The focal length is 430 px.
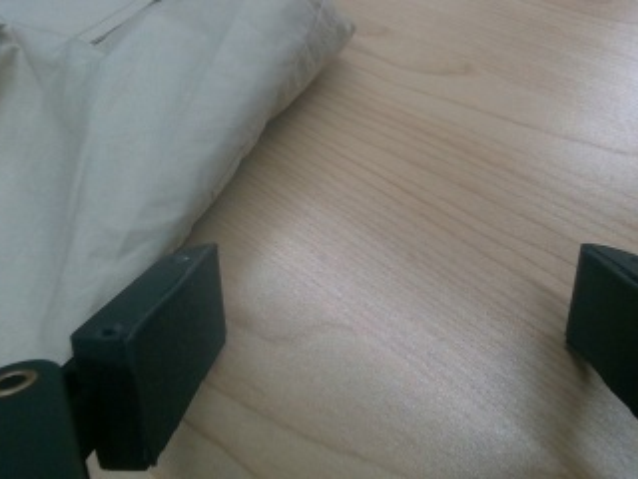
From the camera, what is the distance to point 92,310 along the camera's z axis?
0.087 meters

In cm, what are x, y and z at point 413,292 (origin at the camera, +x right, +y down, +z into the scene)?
(2.3, 1.3, 10.4)

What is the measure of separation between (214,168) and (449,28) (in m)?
0.106

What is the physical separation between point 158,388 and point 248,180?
7.0 cm

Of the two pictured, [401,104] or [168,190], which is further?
[401,104]

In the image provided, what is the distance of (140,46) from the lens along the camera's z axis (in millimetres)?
109

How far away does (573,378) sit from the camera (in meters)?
0.091

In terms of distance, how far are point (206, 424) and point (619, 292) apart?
0.277ft

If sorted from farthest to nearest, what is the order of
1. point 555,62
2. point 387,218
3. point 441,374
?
point 555,62 > point 387,218 > point 441,374

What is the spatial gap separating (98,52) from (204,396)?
0.296 ft

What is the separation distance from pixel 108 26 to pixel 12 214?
0.242 ft

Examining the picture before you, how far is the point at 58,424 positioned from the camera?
52 mm

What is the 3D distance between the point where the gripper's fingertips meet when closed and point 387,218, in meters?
0.013

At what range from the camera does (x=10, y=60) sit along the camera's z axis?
13.6cm

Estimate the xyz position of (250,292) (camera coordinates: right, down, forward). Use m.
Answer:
(-0.016, 0.013, 0.107)

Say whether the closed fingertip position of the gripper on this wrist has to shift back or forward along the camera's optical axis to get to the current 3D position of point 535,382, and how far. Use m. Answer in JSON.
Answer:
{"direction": "back", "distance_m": 0.020}

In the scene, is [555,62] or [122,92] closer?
[122,92]

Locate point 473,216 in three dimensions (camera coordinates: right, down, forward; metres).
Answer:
(0.041, -0.006, 0.112)

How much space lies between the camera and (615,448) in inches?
3.28

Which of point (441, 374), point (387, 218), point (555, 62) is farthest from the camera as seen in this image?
point (555, 62)

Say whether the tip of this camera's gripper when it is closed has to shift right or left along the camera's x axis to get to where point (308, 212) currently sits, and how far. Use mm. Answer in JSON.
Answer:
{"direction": "left", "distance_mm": 22}

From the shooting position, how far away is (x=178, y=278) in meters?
0.074

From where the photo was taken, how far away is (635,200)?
11.1cm

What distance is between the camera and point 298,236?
0.374ft

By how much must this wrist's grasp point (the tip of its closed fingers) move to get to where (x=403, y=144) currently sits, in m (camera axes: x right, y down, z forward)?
(0.006, -0.034, 0.015)

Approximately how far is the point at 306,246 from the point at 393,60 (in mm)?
75
